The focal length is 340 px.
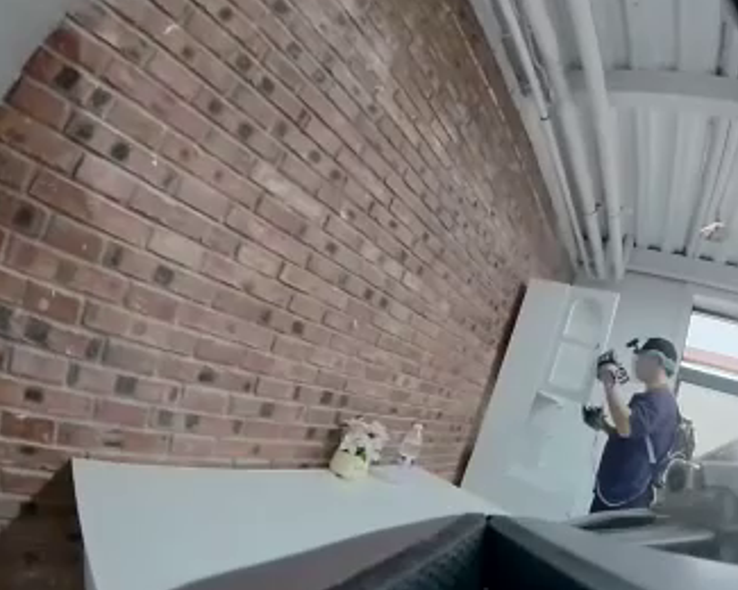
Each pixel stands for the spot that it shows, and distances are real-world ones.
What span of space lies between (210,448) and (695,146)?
2.851 meters

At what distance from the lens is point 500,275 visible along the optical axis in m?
1.823

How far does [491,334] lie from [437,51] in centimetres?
142.5

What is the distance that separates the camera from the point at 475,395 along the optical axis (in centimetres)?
185.4

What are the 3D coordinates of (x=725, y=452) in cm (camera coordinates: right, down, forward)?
(21.8, 9.5, 12.2)

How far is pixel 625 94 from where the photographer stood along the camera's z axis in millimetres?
1358

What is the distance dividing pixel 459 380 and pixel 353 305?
0.869 m

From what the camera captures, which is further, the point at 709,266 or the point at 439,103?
the point at 709,266

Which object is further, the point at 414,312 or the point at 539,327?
the point at 539,327

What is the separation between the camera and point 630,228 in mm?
2500

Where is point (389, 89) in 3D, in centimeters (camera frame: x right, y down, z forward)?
(3.2, -64.3, 104.3)

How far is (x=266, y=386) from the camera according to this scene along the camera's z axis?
91.8 cm

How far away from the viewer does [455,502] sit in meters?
1.048

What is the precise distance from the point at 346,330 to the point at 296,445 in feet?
1.251

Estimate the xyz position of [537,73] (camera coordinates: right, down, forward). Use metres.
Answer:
(0.706, -1.090, 1.393)

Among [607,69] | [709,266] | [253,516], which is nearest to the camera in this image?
[253,516]

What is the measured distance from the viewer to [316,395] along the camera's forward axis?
40.86 inches

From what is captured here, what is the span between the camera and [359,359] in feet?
3.763

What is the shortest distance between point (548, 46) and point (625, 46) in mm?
591

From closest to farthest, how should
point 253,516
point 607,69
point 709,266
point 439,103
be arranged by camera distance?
point 253,516
point 439,103
point 607,69
point 709,266

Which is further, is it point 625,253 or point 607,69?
point 625,253

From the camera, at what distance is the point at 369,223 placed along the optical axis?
3.574 ft

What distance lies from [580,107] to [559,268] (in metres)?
1.482
